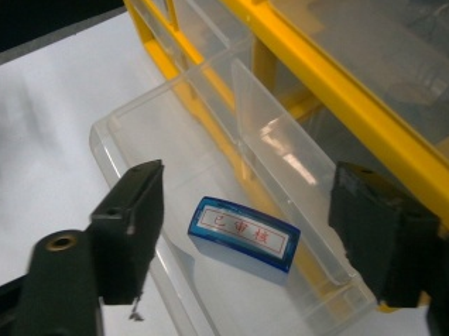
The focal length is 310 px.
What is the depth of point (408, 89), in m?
0.10
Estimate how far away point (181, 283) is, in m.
0.10
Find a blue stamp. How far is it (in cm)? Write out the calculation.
Pixel: (242, 236)
Edges: (195, 211), (295, 251)
Span in the image = √((295 − 195)² + (251 − 211)²) = 108 px
Real span ≈ 4.5 cm
Distance = focal length × real span ÷ span in the image = 310 × 4.5 ÷ 108 = 12.9 cm
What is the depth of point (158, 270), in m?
0.10
